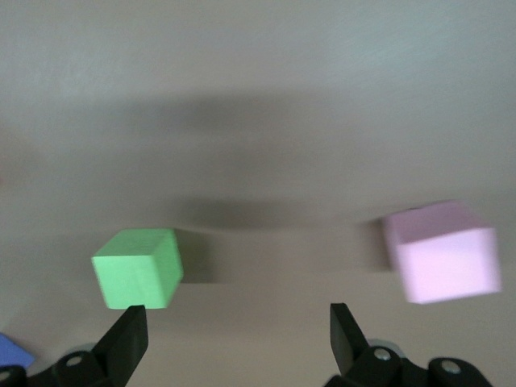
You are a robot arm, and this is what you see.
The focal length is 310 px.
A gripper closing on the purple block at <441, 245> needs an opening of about 10 cm.
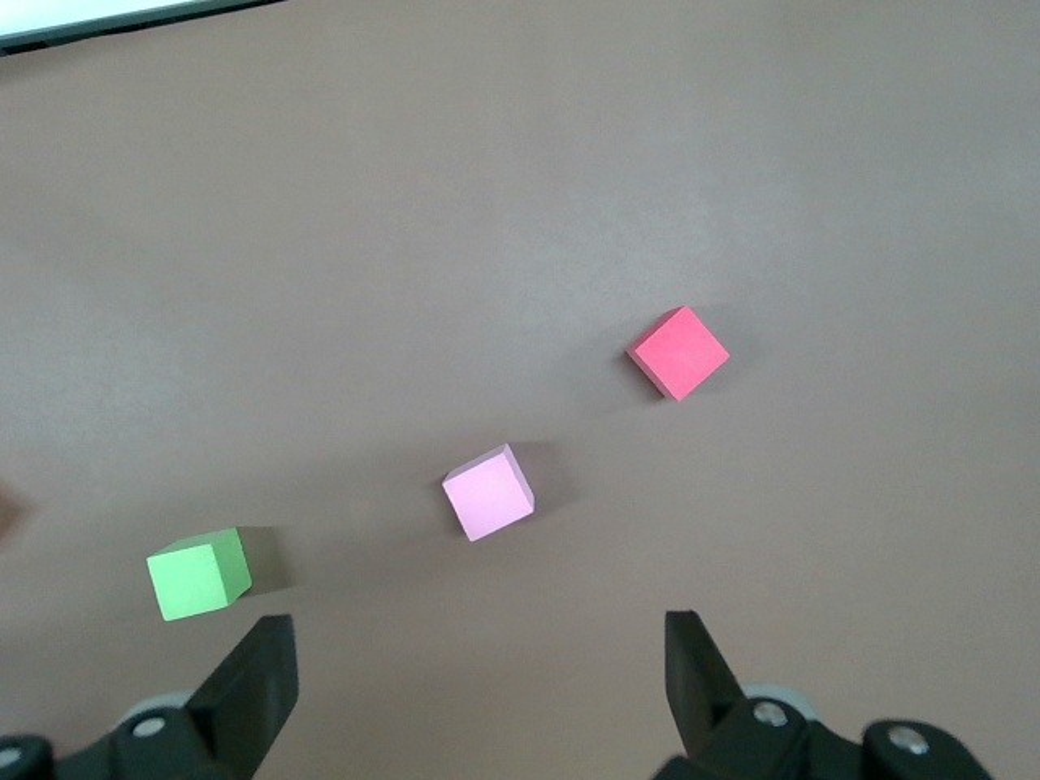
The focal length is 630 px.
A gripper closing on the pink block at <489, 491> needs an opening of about 7 cm.
